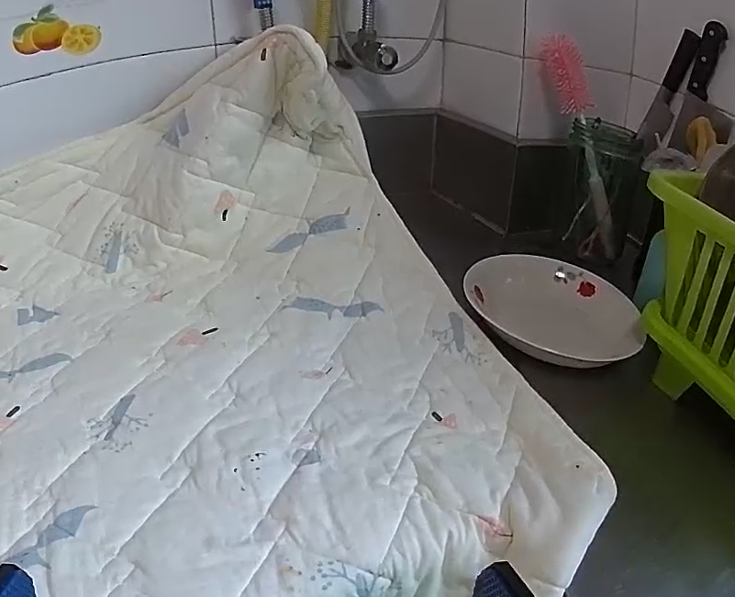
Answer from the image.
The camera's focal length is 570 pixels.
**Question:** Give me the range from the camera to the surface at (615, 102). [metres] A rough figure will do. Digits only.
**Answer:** 0.75

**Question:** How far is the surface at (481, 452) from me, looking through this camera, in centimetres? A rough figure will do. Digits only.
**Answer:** 37

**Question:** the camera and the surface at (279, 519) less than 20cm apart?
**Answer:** Nope.

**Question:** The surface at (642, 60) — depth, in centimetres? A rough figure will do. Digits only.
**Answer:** 71

